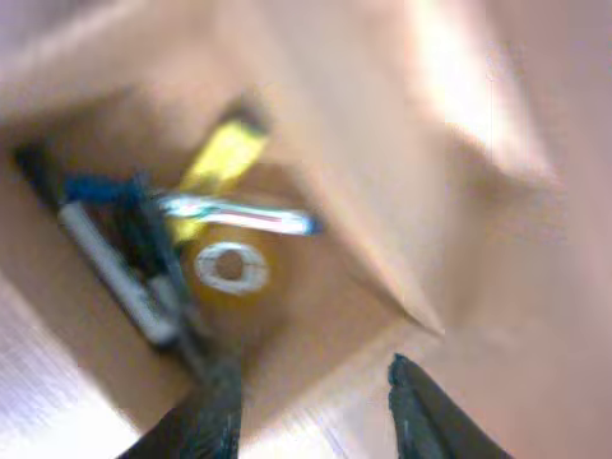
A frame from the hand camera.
**Where in the image do you see a dark pen, and how far from the camera (in centimetres)?**
(119, 260), 26.1 cm

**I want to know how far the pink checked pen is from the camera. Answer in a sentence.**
No pink checked pen in view, so I can't say.

**Find a yellow marker and give the pixel.**
(218, 162)

**Find a silvery pen. Give the pixel, then the depth in centimetres.**
(233, 213), 29.6 cm

**Looking at this photo, what's the depth of the tape roll? Answer in a sentence.**
The tape roll is at a depth of 30.0 cm.

**Which is closer: the point at (482, 144), the point at (80, 395)? Answer in a sentence.**
In the comparison between the point at (482, 144) and the point at (80, 395), the closer to the camera is the point at (80, 395).

